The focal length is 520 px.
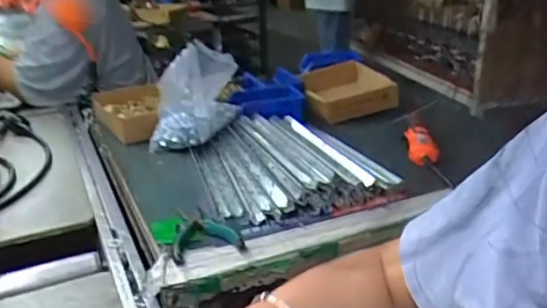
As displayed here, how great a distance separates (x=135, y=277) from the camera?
66.8 cm

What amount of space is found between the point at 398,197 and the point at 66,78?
914 millimetres

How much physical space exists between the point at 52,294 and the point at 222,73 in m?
0.578

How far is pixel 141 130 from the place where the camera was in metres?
1.056

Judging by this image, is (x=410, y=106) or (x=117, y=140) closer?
(x=117, y=140)

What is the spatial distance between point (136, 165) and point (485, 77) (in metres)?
1.665

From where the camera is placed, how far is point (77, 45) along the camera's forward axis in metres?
1.472

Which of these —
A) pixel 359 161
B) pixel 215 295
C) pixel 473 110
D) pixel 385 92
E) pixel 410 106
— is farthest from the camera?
pixel 473 110

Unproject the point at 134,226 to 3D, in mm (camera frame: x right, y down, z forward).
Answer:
(-208, 108, 780)

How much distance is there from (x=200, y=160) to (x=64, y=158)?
0.311 metres

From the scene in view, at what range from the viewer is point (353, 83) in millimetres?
1297

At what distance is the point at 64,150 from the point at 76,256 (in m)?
0.431

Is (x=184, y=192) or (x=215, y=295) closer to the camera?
(x=215, y=295)

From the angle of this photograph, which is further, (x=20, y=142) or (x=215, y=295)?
(x=20, y=142)

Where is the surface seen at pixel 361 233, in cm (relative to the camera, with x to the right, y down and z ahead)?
(12.2, 11.0, 72.4)

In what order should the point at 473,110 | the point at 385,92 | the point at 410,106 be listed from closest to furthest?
the point at 385,92, the point at 410,106, the point at 473,110

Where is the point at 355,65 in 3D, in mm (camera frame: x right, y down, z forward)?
(204, -219, 1297)

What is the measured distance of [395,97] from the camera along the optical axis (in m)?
1.159

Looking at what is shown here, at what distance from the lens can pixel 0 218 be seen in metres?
0.827

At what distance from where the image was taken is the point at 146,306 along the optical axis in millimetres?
624

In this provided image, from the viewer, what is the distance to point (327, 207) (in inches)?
30.19

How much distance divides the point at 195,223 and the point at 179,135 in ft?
0.964

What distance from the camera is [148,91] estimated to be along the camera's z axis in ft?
3.775
